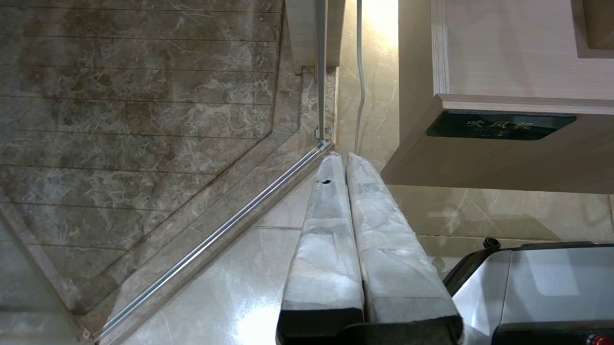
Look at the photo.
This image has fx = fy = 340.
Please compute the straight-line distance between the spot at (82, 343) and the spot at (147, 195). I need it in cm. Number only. 26.6
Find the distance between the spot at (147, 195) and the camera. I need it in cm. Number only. 65.7
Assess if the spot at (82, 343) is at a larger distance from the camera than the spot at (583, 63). Yep
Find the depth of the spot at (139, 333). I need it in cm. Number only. 59.8
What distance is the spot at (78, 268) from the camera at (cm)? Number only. 62.3
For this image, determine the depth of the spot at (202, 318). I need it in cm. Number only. 60.4
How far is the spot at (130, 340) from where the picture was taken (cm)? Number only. 59.5
